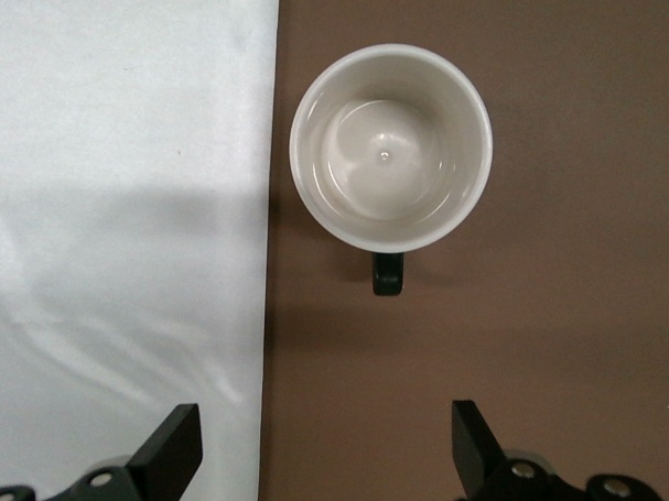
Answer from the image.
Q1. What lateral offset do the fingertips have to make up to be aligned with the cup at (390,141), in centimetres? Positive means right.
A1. 3.5

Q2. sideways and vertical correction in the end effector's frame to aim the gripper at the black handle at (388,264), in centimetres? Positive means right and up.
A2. (3.0, 4.4)

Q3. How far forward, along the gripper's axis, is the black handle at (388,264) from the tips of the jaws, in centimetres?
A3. 8.0

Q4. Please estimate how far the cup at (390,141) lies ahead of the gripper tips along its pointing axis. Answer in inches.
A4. 5.1

